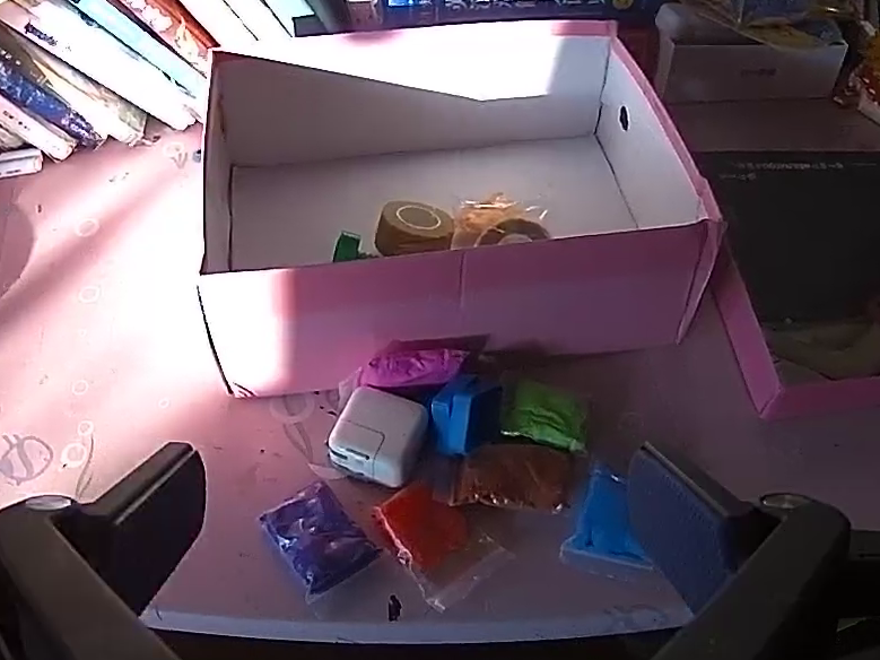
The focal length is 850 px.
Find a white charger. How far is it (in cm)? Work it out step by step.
Location: (376, 441)
Edge pixels: (362, 477), (392, 393)
Size in the image = √((392 − 362)² + (477 − 393)²) = 89 px
Physical size ≈ 4.9 cm
Distance = focal length × physical size / size in the image = 850 × 4.9 / 89 = 46.8 cm
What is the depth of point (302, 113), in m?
0.59
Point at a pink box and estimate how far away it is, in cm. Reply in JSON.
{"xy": [546, 114], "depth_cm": 62.2}
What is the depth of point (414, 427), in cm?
44.4
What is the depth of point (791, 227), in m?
0.54
